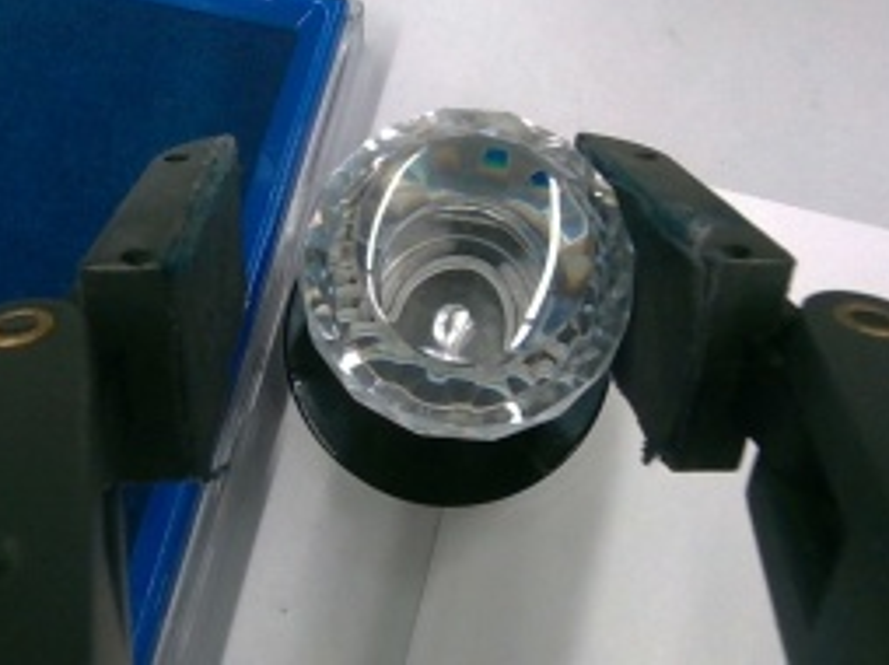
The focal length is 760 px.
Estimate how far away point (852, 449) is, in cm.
6.2
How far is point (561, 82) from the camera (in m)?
0.16
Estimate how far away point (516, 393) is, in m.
0.09
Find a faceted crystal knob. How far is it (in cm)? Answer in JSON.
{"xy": [470, 246], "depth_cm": 9.8}
